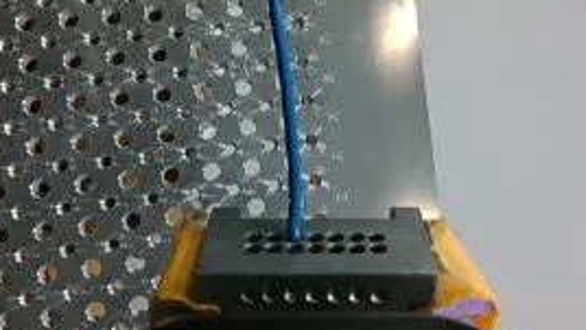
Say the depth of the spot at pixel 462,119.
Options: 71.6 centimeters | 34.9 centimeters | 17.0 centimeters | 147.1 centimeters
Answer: 34.9 centimeters
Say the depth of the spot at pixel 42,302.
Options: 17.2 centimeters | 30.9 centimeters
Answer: 30.9 centimeters
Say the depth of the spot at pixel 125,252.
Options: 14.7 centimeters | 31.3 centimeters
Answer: 31.3 centimeters
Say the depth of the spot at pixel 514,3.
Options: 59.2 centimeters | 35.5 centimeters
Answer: 35.5 centimeters
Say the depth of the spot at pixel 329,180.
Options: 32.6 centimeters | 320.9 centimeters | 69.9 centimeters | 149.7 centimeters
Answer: 32.6 centimeters
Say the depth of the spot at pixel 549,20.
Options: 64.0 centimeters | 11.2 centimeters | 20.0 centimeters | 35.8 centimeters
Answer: 35.8 centimeters
